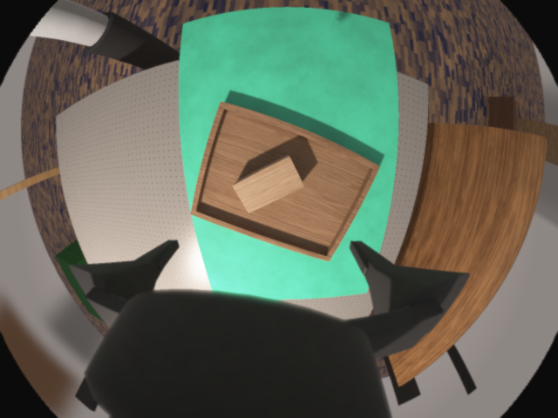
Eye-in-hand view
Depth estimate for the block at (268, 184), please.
The depth is 214 mm.
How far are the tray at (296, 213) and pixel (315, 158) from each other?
Around 78 mm.
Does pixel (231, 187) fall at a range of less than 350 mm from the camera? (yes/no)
Yes
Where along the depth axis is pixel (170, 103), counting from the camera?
That's 201 mm.
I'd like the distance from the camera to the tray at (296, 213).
It's 253 mm away.
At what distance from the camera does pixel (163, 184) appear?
Pixel (163, 184) sits about 245 mm away.
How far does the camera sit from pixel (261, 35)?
Estimated at 167 mm.
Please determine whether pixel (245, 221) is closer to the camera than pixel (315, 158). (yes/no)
No
